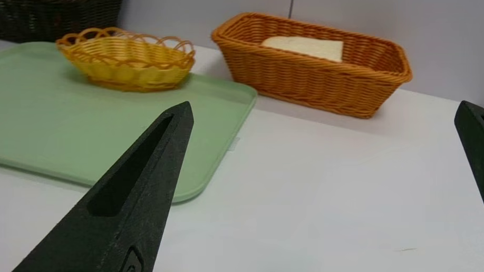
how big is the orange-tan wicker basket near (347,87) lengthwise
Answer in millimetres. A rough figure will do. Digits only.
253
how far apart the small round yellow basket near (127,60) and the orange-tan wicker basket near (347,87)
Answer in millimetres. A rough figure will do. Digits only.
316
